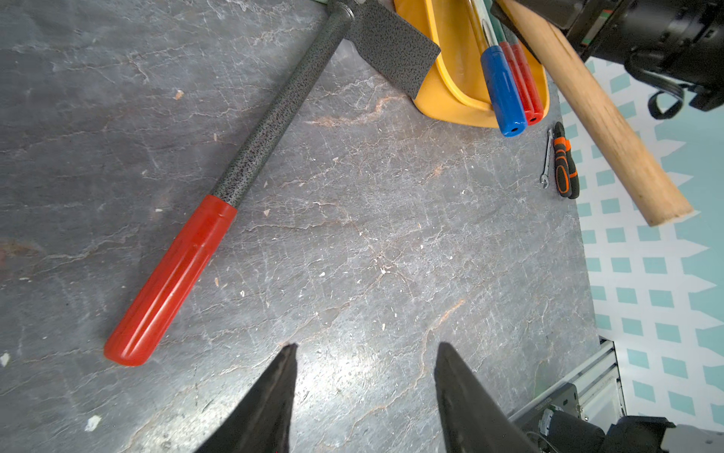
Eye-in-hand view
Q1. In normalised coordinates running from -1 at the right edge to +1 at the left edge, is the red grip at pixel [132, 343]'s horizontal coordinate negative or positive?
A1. positive

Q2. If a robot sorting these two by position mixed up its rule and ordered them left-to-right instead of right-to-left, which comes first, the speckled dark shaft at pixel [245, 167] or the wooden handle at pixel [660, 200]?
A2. the speckled dark shaft

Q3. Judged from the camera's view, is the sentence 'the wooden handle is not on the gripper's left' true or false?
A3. true

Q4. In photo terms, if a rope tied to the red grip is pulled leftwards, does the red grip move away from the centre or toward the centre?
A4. away from the centre

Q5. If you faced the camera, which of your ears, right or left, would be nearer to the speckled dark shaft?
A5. right

